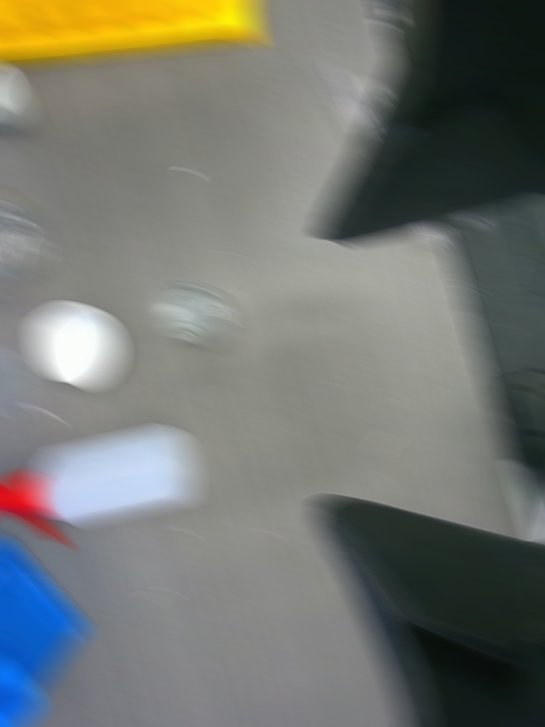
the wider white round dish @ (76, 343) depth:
37 cm
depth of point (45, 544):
39 cm
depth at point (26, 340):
38 cm
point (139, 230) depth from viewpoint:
37 cm
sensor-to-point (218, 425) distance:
38 cm
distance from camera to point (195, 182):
37 cm
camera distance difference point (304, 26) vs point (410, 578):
27 cm
